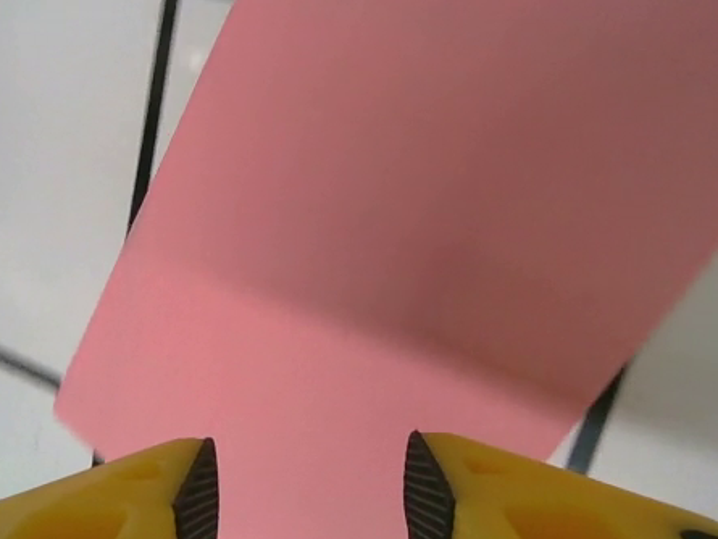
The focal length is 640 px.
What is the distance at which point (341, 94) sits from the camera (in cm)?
11.9

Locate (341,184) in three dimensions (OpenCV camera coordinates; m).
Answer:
(-0.004, -0.016, 0.123)

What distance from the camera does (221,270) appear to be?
0.440 feet

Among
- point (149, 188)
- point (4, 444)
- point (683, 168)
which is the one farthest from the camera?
point (4, 444)

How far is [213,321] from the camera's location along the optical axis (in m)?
0.137

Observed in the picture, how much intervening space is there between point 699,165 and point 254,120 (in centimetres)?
7.9

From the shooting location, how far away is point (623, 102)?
0.350ft

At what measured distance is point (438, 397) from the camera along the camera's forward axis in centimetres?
12.7

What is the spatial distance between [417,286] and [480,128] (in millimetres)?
31

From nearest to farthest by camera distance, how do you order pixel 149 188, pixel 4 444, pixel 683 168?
pixel 683 168 → pixel 149 188 → pixel 4 444

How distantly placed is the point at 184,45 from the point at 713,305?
10.8cm

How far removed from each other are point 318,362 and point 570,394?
48 millimetres

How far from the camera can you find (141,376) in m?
0.146

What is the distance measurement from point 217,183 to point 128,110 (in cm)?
2.6

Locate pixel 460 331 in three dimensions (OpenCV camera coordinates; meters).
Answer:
(0.019, 0.011, 0.123)

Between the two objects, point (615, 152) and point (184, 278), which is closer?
point (615, 152)

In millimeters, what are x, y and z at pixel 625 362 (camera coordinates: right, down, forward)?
(46, 16, 116)

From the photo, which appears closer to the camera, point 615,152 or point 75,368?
point 615,152

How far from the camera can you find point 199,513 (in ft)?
0.292

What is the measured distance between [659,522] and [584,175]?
0.195ft

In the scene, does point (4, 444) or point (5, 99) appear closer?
point (5, 99)

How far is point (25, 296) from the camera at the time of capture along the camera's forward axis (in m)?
0.151

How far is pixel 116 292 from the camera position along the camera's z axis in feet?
0.470
